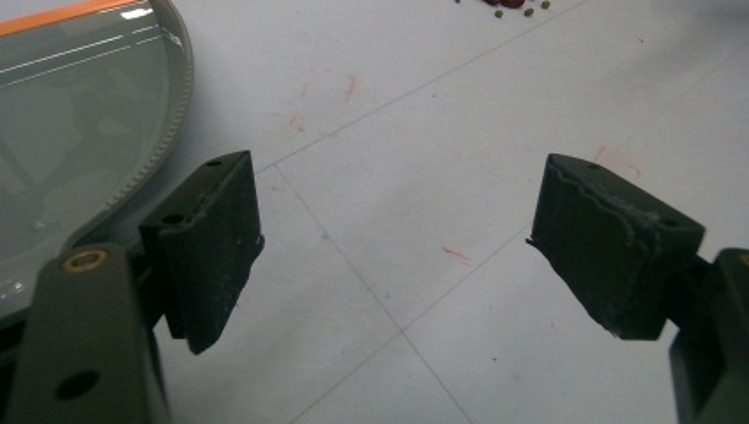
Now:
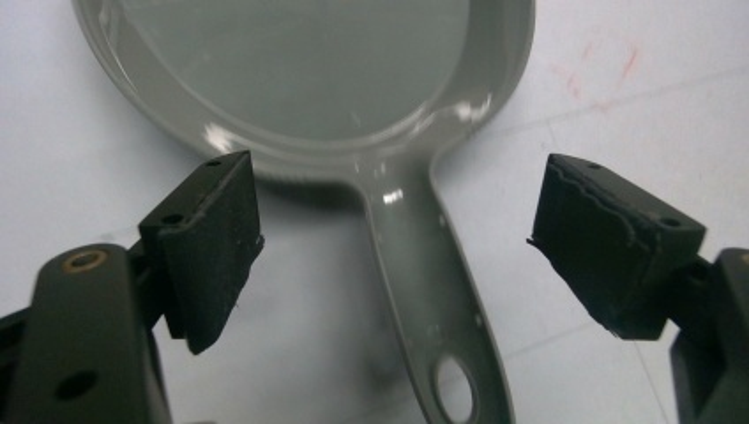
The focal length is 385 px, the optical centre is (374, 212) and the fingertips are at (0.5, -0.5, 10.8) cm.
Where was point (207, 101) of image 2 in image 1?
out of view
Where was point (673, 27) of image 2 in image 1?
[385, 51]
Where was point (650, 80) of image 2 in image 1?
[376, 98]
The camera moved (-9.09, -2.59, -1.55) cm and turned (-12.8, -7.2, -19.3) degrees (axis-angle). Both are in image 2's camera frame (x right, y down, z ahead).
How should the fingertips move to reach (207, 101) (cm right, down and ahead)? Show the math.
Match in image 1: out of view, so can't triangulate
Depth ≈ 16.1 cm
Right of the camera = (x - centre x) * depth / focal length = (207 - 374) * 16.1 / 385 = -7.0 cm
Down from the camera = (y - centre y) * depth / focal length = (101 - 212) * 16.1 / 385 = -4.6 cm
Offset = (right, down, depth) - fingertips = (-7.0, -4.6, 16.1) - (0.5, -0.5, 10.8) = (-7.5, -4.1, 5.3) cm
Between the fingers? no
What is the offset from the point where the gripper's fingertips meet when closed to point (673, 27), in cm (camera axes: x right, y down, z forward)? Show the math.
Match in image 1: (385, 51)
Lens distortion: small
Corrected for the turn = (385, 51) rotated by (12.8, 7.2, 19.3) degrees = (515, -42)
Shift in x = 515 - 673 = -158 px
Pixels from centre = 515 - 374 = 141 px
Depth = (focal length * move right - pixels from centre * move ahead) / shift = (385 * (-9.09) - 141 * (-1.55)) / (-158) = (-3499.65 - (-218.55)) / (-158) = -3281.1 / (-158) = 20.8 cm
Right of the camera ≈ 16.4 cm
Down from the camera ≈ -10.1 cm
Offset = (right, down, depth) - fingertips = (16.4, -10.1, 20.8) - (0.5, -0.5, 10.8) = (15.9, -9.6, 10.0) cm
Between the fingers? no
